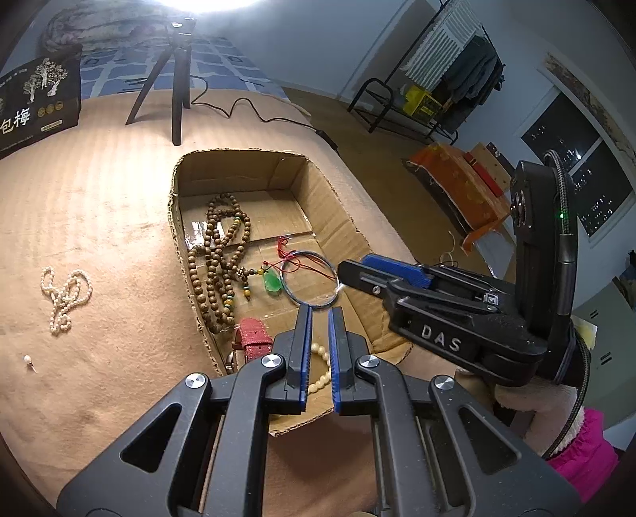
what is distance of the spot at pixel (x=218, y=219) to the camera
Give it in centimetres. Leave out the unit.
24.9

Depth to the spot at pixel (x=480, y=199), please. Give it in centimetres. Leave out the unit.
123.1

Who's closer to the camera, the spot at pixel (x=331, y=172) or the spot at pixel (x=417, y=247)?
spot at pixel (x=331, y=172)

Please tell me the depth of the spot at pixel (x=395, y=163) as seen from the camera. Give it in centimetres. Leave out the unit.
152.1

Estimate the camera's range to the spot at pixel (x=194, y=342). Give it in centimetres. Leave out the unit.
18.0

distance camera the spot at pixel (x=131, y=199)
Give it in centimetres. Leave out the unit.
21.8

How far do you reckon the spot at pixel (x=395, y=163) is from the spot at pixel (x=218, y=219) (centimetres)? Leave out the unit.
152.2

